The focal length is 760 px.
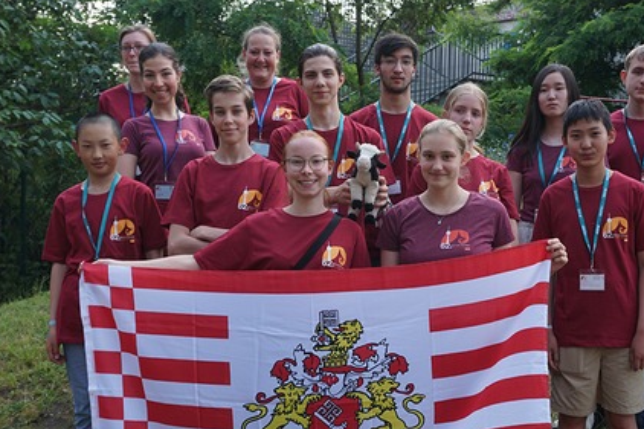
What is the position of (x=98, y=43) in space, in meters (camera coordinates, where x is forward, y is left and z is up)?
(13.19, 3.76, 2.87)

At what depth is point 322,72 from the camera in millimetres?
4072

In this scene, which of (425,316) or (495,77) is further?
(495,77)

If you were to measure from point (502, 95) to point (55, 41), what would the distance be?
7.73 m

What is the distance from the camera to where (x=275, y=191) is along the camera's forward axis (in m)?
3.75

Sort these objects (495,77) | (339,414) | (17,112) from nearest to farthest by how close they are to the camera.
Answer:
(339,414) → (17,112) → (495,77)

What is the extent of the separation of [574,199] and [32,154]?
10536 millimetres

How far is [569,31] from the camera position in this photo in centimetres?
1393

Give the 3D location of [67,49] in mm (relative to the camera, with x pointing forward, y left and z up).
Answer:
(12318, 3983, 2577)

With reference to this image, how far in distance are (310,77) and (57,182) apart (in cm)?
1265

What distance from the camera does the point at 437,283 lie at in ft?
10.2

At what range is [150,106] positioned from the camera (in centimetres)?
530

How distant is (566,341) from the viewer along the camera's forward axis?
3488 millimetres

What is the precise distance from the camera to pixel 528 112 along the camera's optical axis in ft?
14.9

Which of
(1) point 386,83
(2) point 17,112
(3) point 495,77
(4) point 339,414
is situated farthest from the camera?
(3) point 495,77

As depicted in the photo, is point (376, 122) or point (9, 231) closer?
point (376, 122)

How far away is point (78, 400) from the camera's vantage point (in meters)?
3.86

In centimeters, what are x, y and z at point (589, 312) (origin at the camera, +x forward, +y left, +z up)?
(343, -124, -45)

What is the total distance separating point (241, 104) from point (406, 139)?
102 centimetres

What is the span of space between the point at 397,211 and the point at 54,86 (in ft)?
34.2

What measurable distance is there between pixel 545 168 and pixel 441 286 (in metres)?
1.59

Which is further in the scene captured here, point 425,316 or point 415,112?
point 415,112

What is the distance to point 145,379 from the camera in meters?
3.23
